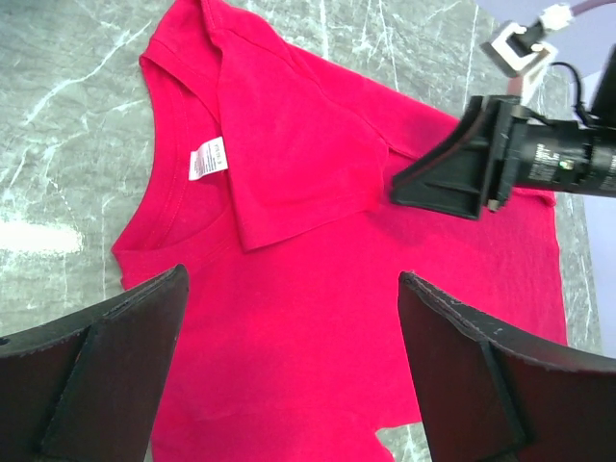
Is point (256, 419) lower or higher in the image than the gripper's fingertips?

Lower

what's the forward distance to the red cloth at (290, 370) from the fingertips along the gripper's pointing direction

About 34 mm

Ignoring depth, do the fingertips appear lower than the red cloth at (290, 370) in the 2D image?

No

